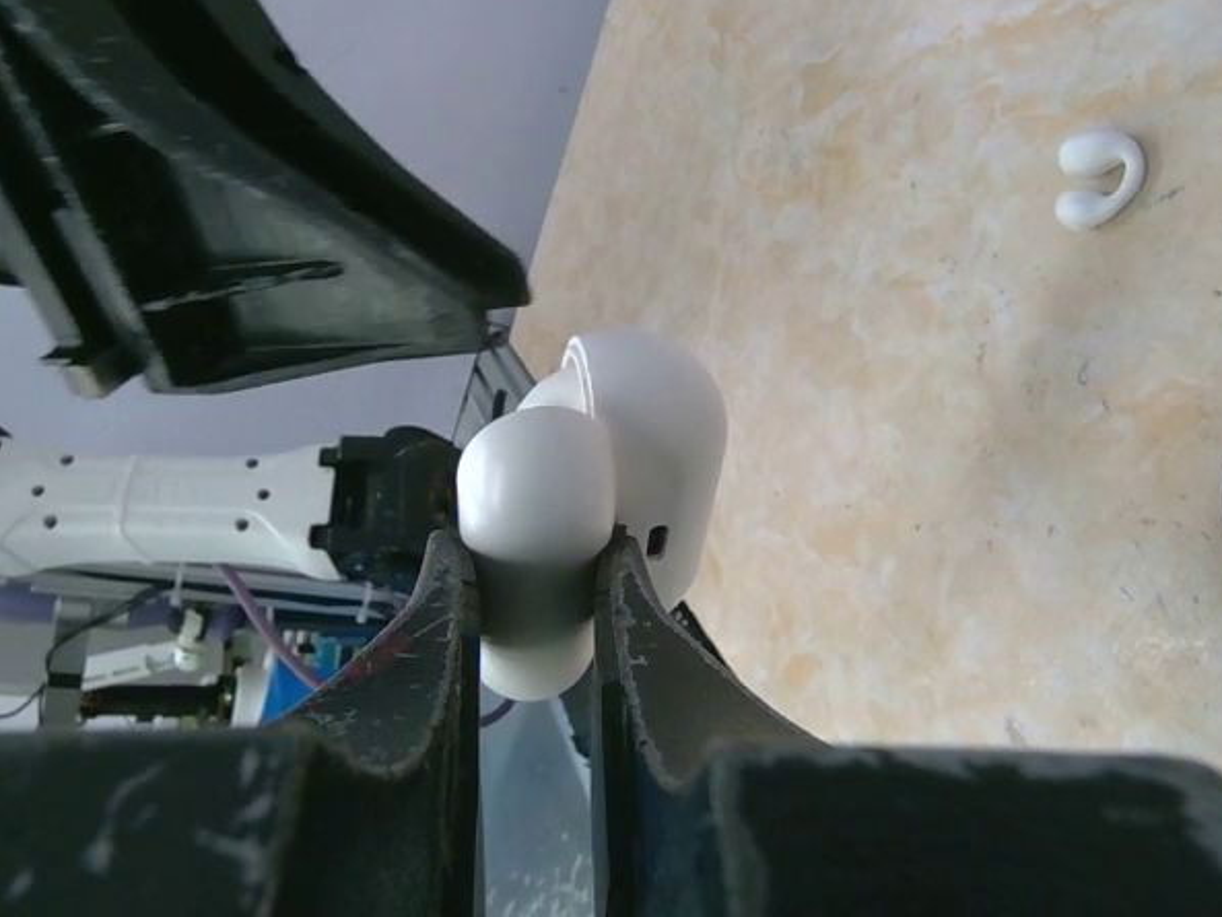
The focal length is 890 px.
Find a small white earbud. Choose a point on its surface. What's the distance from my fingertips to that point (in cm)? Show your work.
Where the fingertips would meet: at (551, 551), depth ≈ 14.9 cm
Small white earbud: at (1099, 149), depth ≈ 25.5 cm
Ahead = object depth - fingertip depth = 25.5 - 14.9 = 10.6 cm
Right of the fingertips ≈ 15.5 cm
Down from the fingertips ≈ -10.1 cm
Distance = √(ahead² + right² + down²) = √(10.6² + 15.5² + (-10.1)²) = 21.3 cm
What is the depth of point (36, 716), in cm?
81.4
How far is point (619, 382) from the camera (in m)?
0.154
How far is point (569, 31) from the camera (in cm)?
71.9
